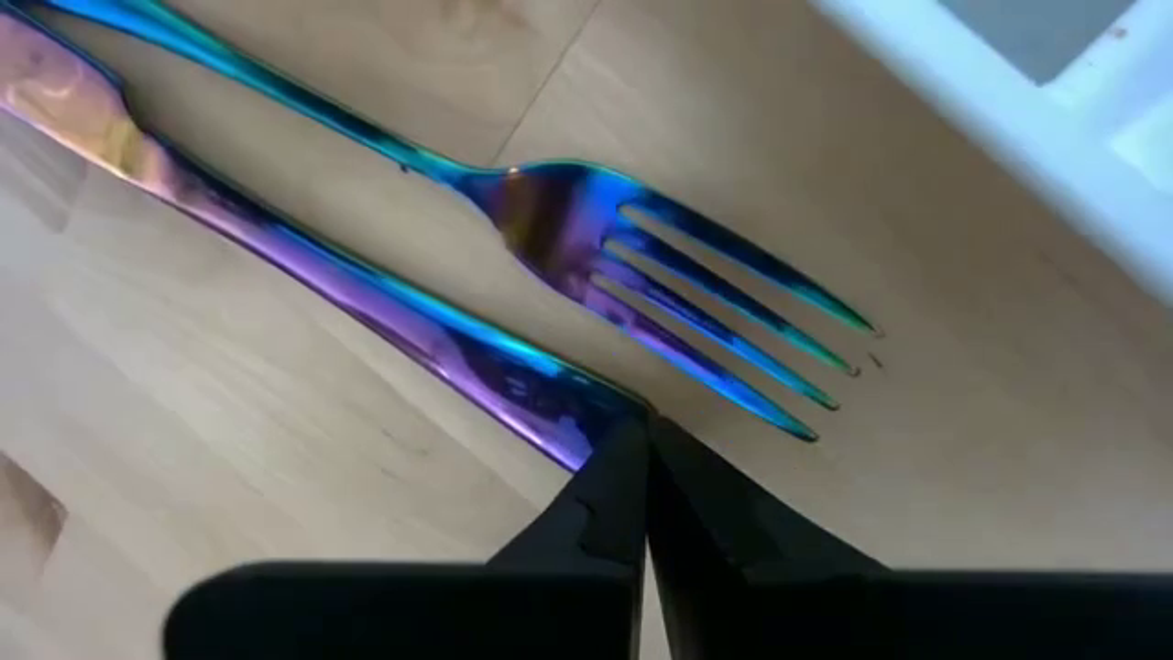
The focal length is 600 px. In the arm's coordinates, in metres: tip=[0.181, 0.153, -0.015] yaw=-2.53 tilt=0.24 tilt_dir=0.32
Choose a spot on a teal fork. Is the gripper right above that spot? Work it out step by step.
Teal fork: pixel (552, 213)
Spot straight below the gripper: (646, 434)
Offset right in the picture ≈ -0.016 m
Offset up in the picture ≈ 0.040 m
Picture right, in the arm's axes = (cos(yaw), sin(yaw)) = (cos(-2.53), sin(-2.53)) = (-0.819, -0.574)
Picture up, in the arm's axes = (-sin(yaw), cos(yaw)) = (0.574, -0.819)
Move = offset right × picture right + offset up × picture up = -0.016 × (-0.819, -0.574) + 0.040 × (0.574, -0.819) = (0.036, -0.024) m
Goal = tip + move = (0.181, 0.153) + (0.036, -0.024) = (0.217, 0.129) m
Length of the move = √(0.036² + (-0.024)²) = 0.043 m
Lined up (within 0.02 m)? 0.043 ≥ 0.02, so no
